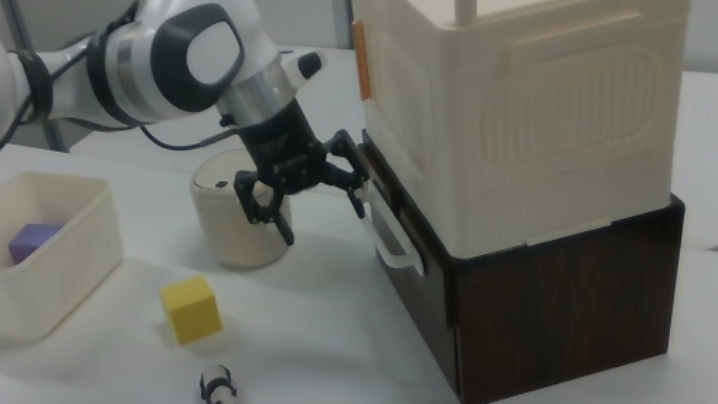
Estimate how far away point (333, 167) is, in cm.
97.3
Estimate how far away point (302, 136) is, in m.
0.92
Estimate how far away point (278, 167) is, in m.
0.95
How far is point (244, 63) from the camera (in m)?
0.86
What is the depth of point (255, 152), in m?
0.92
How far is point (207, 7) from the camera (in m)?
0.81
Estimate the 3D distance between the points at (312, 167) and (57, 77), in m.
0.28
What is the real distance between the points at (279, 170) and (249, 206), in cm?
5.7
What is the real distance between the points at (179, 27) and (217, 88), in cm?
6.5
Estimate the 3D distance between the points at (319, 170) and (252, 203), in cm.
8.8
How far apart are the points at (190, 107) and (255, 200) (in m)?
0.22
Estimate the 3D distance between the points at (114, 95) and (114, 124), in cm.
5.3
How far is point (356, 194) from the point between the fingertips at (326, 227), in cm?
5.9
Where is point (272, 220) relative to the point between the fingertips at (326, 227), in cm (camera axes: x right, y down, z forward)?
-6.2, -0.8, -2.1
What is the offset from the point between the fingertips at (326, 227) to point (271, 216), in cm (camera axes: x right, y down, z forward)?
-6.3, -1.3, -2.2
